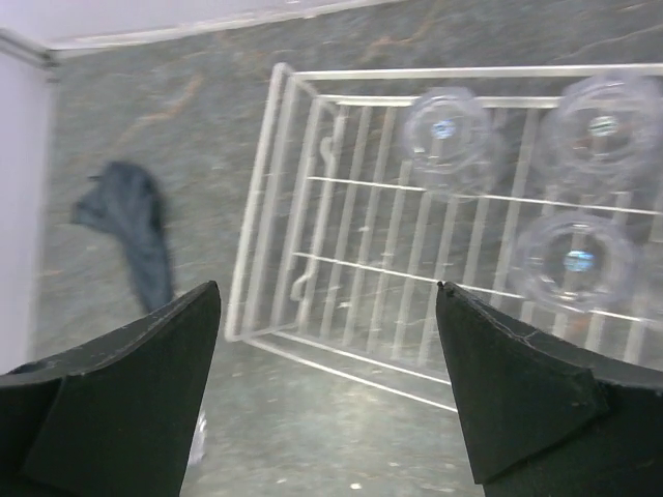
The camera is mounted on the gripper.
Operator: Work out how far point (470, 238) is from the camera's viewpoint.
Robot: Estimated at 41.2cm.
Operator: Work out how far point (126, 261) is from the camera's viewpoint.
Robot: Estimated at 59.5cm.
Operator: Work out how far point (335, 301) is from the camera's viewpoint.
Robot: Estimated at 47.1cm.
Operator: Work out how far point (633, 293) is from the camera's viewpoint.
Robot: Estimated at 35.3cm.
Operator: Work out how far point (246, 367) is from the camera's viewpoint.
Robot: Estimated at 51.9cm.
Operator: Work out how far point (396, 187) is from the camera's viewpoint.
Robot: Estimated at 44.6cm.
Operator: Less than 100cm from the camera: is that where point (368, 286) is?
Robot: yep
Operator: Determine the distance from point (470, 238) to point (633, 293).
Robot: Around 14.6cm, point to point.
